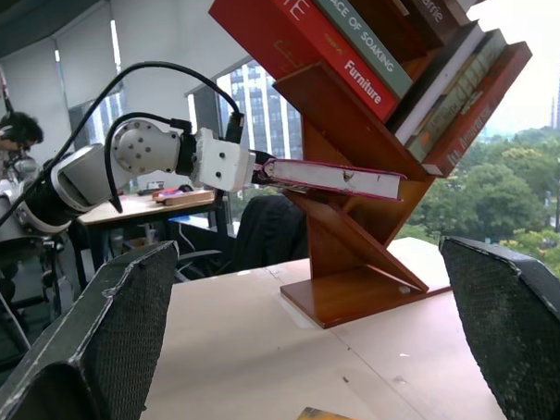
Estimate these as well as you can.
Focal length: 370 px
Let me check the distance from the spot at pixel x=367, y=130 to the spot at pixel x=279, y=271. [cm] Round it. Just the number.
34
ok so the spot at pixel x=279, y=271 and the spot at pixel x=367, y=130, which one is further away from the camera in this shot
spot at pixel x=279, y=271
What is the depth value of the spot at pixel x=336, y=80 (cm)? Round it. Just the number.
37
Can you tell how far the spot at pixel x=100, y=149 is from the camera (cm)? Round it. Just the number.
37
